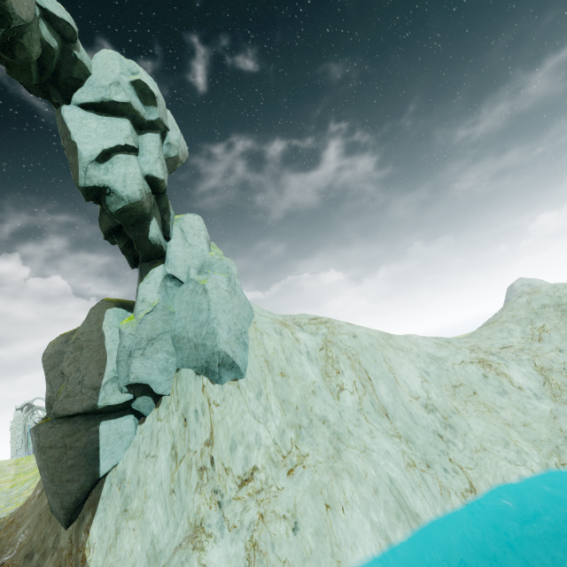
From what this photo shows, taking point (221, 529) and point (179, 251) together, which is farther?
point (179, 251)

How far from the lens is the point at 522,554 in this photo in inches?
417

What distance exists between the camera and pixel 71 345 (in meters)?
16.8

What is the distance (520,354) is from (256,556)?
17612 millimetres

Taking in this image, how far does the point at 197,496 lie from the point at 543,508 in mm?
14467

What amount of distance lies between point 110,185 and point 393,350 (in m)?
18.6

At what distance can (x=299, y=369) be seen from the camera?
53.2 ft

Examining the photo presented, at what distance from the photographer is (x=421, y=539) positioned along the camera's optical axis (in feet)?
35.7

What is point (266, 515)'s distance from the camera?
11.6 m

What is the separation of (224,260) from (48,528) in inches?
658

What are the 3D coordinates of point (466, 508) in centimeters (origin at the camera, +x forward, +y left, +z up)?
(1163, -751, -922)

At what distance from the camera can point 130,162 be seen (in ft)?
49.5

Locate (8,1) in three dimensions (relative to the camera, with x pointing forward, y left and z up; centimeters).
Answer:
(930, 902, 925)

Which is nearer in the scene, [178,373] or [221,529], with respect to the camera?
[221,529]

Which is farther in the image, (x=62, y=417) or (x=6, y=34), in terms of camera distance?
(x=62, y=417)

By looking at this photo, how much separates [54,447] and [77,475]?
1.87 metres

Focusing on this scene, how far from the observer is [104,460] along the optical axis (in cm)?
1504

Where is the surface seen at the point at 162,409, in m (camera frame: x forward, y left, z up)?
(15.77, 6.73, -7.02)

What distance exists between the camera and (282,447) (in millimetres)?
13562

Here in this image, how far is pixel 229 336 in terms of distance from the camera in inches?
626

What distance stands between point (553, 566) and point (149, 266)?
2242 centimetres
